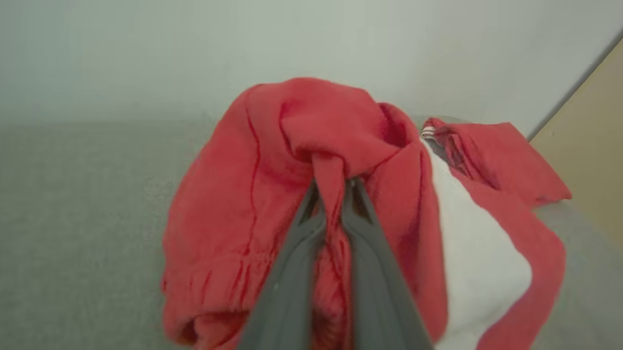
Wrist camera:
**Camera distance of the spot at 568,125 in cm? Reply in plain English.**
Around 103 centimetres.

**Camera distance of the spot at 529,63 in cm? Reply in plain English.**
Around 75 centimetres.

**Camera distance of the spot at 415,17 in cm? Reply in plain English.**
Around 50 centimetres.

